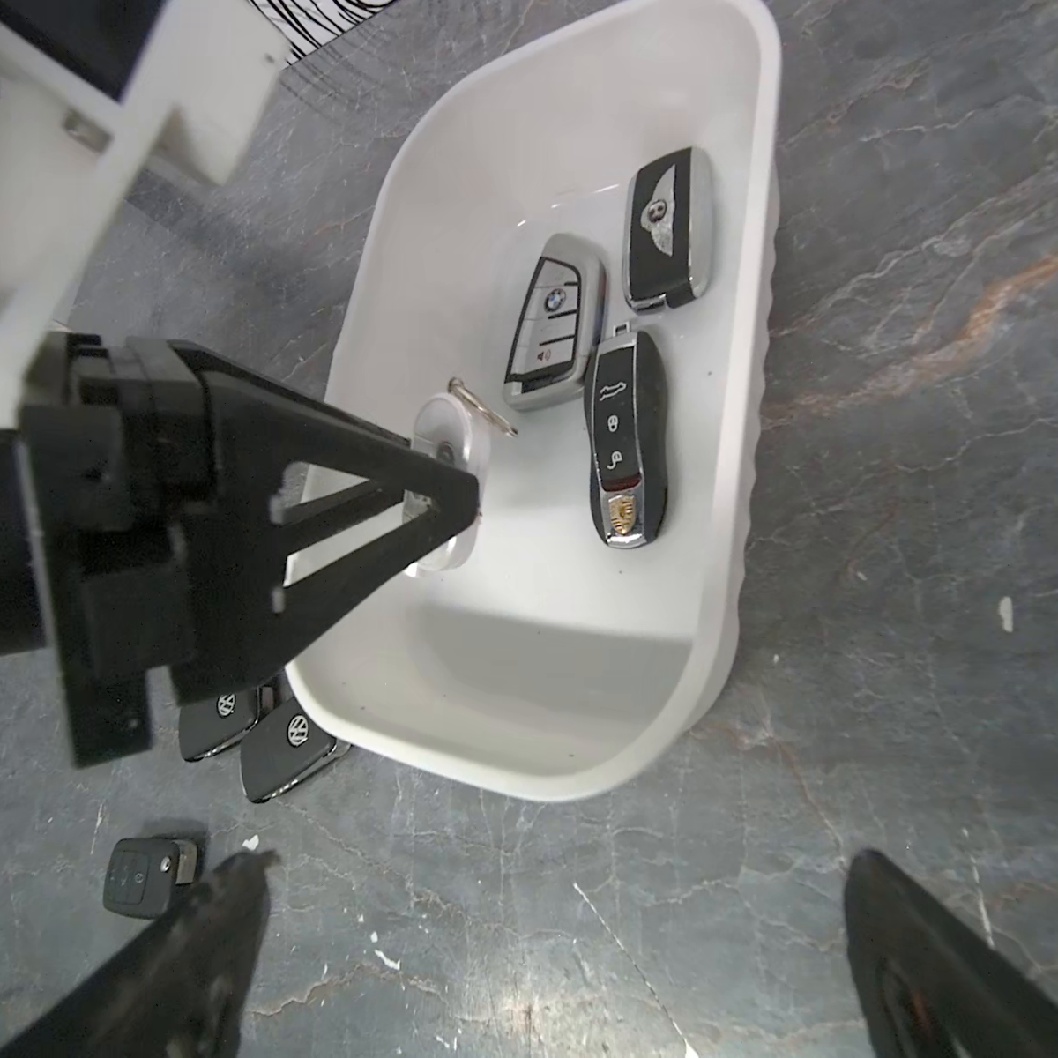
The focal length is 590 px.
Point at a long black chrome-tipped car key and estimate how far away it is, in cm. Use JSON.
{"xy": [624, 383], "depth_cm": 21.9}
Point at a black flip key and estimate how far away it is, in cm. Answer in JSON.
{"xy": [289, 747], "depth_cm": 26.8}
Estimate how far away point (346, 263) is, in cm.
37.5
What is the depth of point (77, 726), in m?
0.11
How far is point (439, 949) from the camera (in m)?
0.22
